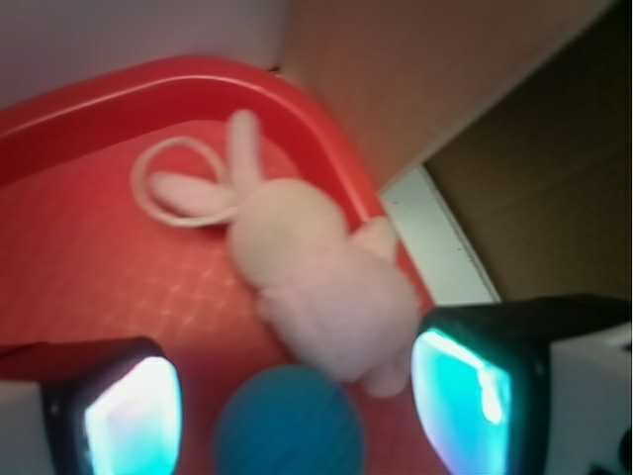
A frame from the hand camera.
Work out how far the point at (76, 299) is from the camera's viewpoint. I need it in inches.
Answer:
3.9 inches
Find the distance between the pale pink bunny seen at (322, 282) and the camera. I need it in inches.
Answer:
3.4 inches
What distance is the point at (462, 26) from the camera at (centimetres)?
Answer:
6.6 centimetres
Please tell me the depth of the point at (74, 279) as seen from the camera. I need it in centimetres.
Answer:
10.0 centimetres
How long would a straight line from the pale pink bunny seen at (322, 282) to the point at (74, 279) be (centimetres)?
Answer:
7.9 centimetres
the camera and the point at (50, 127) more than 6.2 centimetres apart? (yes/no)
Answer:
yes
